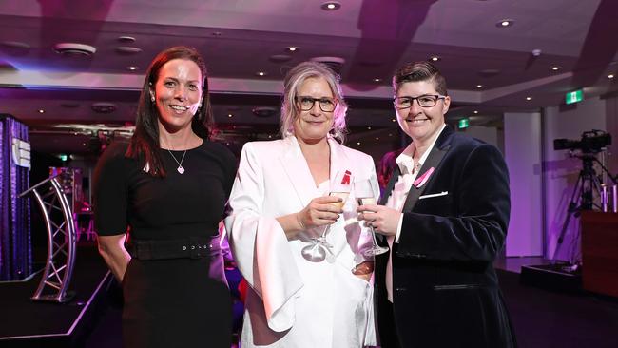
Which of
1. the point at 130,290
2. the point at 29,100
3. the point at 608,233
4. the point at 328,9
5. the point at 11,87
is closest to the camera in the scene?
the point at 130,290

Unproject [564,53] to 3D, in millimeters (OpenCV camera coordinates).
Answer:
(3543, -1669, 7289)

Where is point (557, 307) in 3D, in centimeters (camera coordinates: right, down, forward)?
(310, 166, 654)

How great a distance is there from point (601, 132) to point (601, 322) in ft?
16.6

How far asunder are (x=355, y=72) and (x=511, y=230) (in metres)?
5.45

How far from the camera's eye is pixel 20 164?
7543 millimetres

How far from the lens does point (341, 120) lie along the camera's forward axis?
2137mm

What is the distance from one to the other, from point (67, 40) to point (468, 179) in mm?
6131

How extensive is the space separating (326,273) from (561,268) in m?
7.23

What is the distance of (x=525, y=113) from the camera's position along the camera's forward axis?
37.8 ft

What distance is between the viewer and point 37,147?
16.5 m

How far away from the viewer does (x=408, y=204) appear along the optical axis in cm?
184

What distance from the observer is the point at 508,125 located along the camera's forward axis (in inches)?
451

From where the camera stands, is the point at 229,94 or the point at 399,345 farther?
the point at 229,94

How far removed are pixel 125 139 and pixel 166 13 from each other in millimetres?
4061

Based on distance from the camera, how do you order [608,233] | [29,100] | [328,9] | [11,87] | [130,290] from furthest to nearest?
1. [29,100]
2. [11,87]
3. [608,233]
4. [328,9]
5. [130,290]

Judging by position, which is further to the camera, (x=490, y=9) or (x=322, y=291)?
(x=490, y=9)

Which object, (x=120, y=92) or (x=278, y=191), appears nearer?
(x=278, y=191)

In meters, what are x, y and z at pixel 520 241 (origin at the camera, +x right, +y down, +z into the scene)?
(4.58, 1.45, 11.38)

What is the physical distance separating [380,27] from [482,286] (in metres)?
4.78

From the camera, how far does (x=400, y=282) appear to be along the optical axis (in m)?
1.83

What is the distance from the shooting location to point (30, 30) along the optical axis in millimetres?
6047

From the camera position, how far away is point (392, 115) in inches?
472
